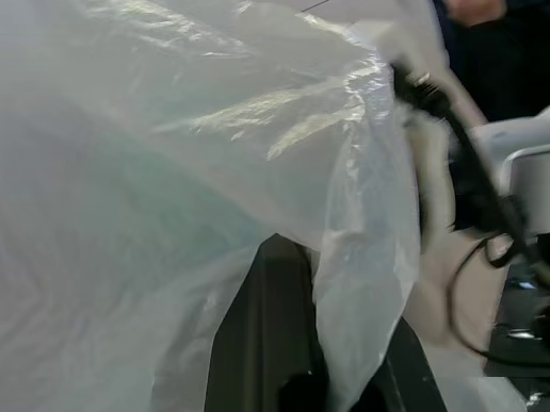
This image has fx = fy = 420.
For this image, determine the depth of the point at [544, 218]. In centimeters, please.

22.6 cm

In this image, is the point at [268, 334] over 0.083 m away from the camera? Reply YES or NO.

NO

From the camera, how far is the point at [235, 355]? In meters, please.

0.060 m

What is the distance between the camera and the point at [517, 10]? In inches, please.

34.6 in

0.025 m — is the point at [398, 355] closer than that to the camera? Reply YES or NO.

NO

